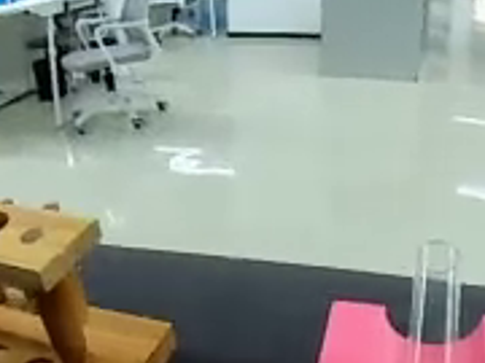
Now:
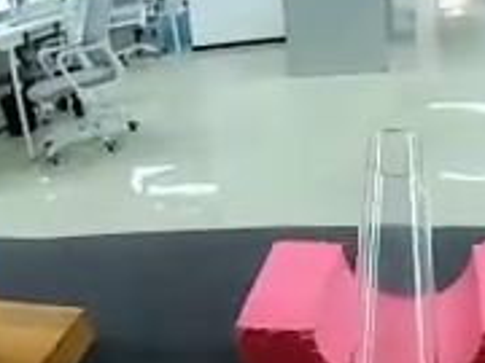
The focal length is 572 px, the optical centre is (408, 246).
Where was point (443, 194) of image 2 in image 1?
[458, 211]
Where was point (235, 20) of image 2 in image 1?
[273, 11]
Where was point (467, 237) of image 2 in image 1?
[479, 301]
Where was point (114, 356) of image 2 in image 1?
[189, 362]
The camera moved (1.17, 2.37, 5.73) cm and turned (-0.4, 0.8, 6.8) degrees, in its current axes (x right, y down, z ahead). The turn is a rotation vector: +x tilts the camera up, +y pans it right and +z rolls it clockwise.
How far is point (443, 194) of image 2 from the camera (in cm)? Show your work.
Same point in image 1: (458, 211)
Lens distortion: small
Corrected for the turn = (458, 211) rotated by (0.4, -0.8, -6.8) degrees = (445, 202)
Shift in y = 202 - 194 = 8 px, too small to triangulate
Depth by eye: about 213.0 cm
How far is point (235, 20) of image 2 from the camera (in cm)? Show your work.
Same point in image 1: (273, 11)
Lens distortion: too large to triangulate
Depth by eye: about 453.0 cm
